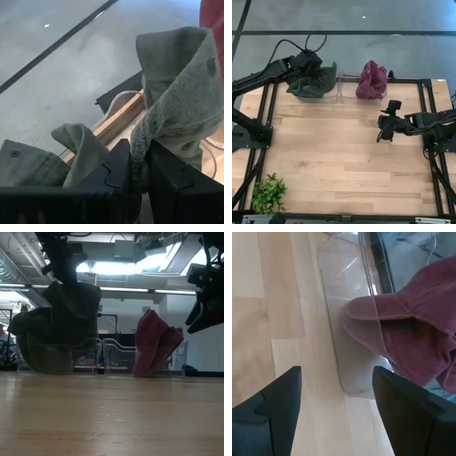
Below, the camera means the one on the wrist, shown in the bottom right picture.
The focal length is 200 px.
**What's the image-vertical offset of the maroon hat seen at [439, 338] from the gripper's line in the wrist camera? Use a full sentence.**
Seen from the wrist camera, the maroon hat seen at [439, 338] sits off the gripper axis vertically, at 0.2 cm up.

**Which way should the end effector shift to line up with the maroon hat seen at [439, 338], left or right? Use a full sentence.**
In this image, the maroon hat seen at [439, 338] sits on the gripper's right.

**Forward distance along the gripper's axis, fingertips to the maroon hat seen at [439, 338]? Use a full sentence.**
Depth-wise, along the approach, the maroon hat seen at [439, 338] lies in front of the fingers by 6.2 cm.

